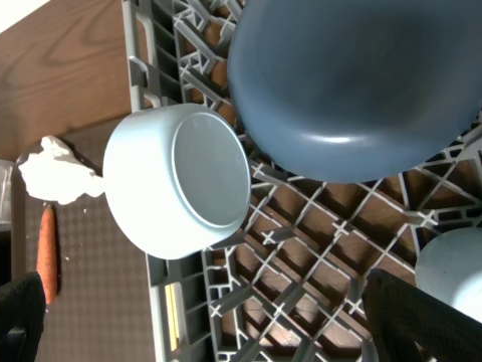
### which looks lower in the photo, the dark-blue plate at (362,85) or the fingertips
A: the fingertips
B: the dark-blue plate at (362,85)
A

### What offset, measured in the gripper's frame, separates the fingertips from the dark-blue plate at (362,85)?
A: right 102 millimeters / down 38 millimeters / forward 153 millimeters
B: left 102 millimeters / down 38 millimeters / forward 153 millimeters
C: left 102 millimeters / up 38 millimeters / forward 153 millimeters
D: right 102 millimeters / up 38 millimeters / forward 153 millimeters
D

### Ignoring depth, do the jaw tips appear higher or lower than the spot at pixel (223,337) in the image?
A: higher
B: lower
A

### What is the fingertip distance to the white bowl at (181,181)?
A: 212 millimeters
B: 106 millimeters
B

